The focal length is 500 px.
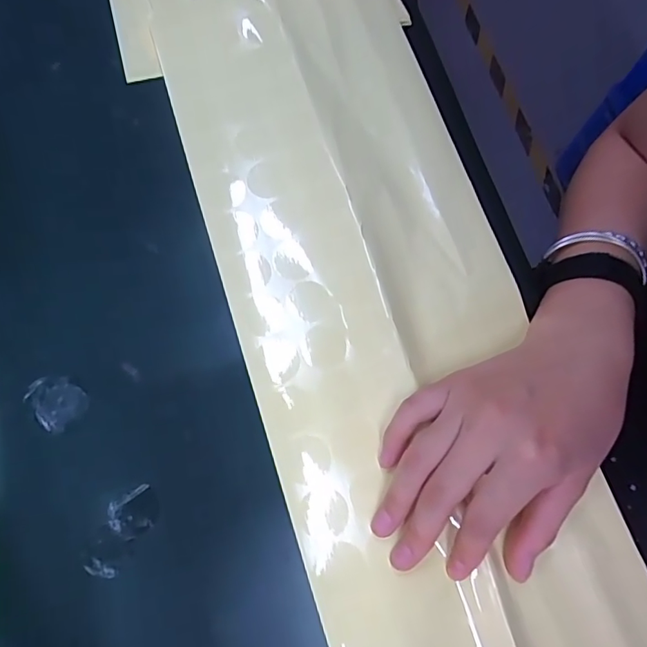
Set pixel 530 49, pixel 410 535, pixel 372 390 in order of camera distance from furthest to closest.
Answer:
pixel 530 49 > pixel 372 390 > pixel 410 535

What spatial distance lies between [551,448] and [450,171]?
0.184m

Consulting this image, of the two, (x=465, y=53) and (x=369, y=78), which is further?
(x=465, y=53)

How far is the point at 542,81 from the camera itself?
1479 millimetres

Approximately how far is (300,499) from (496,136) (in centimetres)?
160.5

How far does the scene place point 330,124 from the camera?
316 mm

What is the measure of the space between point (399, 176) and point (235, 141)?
0.340 ft

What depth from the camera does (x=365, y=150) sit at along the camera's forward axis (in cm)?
31.0

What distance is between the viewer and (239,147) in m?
0.308

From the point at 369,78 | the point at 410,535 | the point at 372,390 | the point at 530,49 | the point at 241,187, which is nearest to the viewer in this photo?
the point at 410,535

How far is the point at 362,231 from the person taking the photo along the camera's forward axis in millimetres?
285

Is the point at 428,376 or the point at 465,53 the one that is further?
the point at 465,53

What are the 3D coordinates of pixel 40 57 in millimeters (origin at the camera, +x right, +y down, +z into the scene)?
(-190, -178, 334)

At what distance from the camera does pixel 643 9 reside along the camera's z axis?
1.440 metres

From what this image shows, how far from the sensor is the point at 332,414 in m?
0.265

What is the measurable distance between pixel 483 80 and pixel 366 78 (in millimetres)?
1454

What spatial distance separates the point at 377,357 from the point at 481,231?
0.105 meters

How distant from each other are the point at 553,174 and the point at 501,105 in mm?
485

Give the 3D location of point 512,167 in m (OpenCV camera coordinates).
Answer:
(0.607, -0.501, 1.600)

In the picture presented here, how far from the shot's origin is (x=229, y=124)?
12.31 inches

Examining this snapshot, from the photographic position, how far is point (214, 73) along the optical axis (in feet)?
1.070

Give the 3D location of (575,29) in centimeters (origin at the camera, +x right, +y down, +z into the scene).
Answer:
(71.7, -83.7, 142.1)

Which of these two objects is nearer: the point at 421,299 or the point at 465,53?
the point at 421,299
